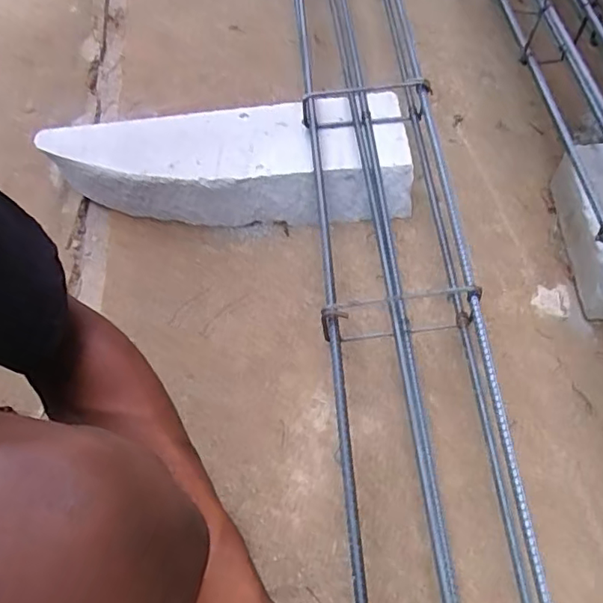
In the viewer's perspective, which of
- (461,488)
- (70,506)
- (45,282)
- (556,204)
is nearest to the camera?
(70,506)

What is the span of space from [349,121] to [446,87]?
25.4cm

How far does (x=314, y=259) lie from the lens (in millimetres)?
709

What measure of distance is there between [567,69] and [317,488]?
58.8 cm

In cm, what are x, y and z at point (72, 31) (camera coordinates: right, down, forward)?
(-42.1, -49.5, 102.2)

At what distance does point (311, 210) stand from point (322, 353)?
18.9 cm

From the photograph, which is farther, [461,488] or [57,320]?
[461,488]

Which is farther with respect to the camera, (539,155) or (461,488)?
(539,155)

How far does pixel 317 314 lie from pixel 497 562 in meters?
0.322

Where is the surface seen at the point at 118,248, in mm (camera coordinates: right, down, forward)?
(-249, -73, 759)

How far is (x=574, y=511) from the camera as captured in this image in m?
0.548

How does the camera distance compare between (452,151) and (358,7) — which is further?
(358,7)

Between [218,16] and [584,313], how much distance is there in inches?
31.56

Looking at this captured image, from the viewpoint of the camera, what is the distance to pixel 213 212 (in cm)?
72.9

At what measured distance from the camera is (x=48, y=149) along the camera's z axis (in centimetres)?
74.2

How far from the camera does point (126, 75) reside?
951mm

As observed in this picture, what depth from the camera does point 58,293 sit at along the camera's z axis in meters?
0.339

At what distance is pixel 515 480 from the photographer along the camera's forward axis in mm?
437

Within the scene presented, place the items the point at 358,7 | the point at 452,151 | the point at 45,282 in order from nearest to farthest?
the point at 45,282 < the point at 452,151 < the point at 358,7

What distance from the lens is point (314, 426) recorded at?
1.993 ft

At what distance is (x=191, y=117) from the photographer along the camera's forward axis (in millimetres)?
764

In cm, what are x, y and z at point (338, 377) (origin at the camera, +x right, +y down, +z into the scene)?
(3.3, 6.8, 49.5)

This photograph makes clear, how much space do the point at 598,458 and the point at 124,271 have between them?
0.595m
